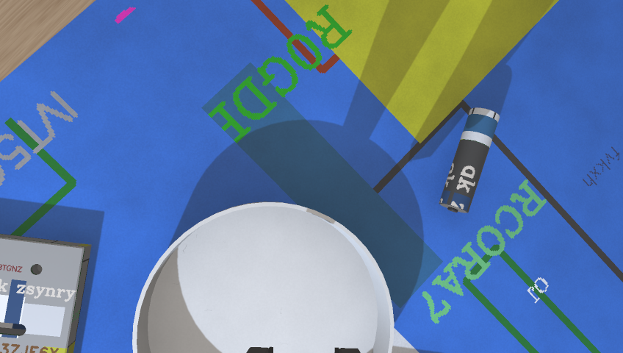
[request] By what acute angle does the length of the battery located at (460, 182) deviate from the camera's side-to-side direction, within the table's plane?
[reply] About 70 degrees.
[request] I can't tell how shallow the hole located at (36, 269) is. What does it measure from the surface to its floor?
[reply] About 0.6 cm.
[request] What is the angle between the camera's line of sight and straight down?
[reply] About 9 degrees.
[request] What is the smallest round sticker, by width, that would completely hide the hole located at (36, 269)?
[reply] About 0.5 cm.
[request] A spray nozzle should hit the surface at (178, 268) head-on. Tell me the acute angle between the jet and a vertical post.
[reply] About 0 degrees.
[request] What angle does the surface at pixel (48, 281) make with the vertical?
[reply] About 90 degrees.
